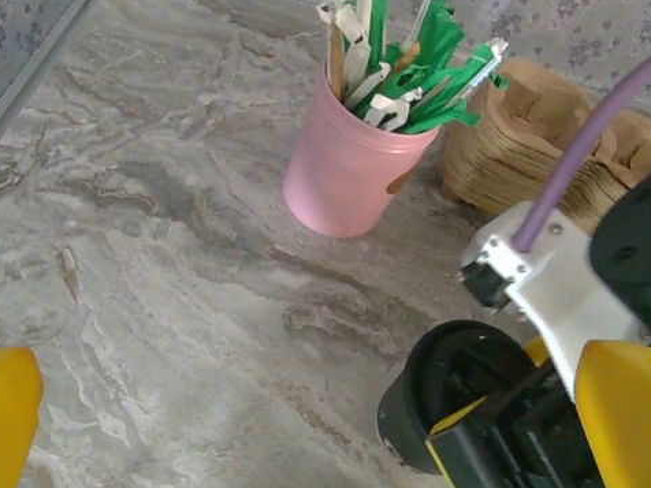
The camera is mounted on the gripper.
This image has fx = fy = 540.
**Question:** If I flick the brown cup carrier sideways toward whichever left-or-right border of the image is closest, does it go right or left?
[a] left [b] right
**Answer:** b

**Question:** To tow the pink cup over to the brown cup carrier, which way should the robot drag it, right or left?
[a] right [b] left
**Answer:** a

